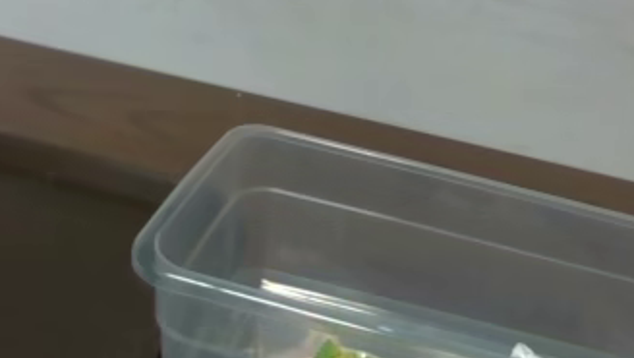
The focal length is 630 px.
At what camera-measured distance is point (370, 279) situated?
35.4 cm

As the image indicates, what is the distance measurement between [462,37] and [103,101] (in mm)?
322

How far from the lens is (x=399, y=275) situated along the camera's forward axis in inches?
13.70

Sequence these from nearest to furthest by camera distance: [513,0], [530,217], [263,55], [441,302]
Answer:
1. [530,217]
2. [441,302]
3. [513,0]
4. [263,55]

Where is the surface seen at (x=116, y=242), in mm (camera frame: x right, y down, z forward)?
(-120, 39, 386)

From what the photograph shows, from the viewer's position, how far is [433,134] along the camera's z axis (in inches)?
24.03

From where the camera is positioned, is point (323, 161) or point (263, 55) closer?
point (323, 161)

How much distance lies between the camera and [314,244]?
347mm

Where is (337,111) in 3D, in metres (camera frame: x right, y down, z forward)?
(0.022, -0.066, 0.621)

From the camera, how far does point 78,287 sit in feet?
1.14

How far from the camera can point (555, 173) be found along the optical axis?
576mm

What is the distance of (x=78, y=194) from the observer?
0.42 metres

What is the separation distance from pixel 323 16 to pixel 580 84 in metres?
0.24

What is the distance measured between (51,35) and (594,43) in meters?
0.52

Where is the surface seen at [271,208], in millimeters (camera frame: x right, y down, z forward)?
(-23, 16, 336)

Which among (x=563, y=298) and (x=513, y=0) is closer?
(x=563, y=298)

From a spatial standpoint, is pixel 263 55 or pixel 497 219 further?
pixel 263 55

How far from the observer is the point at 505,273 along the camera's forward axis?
32.7cm

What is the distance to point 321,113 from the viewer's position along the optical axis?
0.61 m

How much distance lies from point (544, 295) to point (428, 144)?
27.7 cm

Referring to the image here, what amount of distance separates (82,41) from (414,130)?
34.3cm

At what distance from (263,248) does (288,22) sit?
0.30 meters

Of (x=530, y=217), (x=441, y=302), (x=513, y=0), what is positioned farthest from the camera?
(x=513, y=0)
